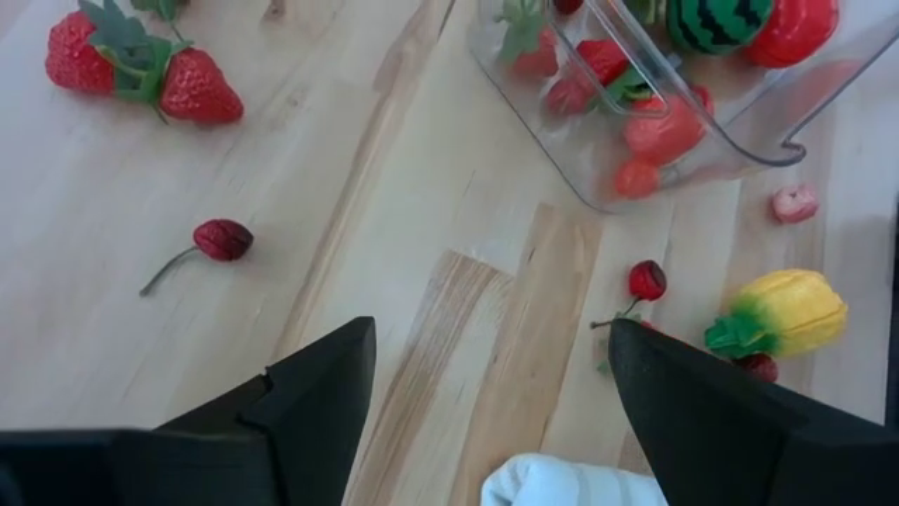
In the wrist camera view, aligning the jaws with the strawberry located at (79, 70) takes a move of 16.7 centimeters to the left and 6.5 centimeters up.
In the gripper's forward direction, the gap from the tips to the strawberry located at (79, 70) measures 10.7 centimeters.
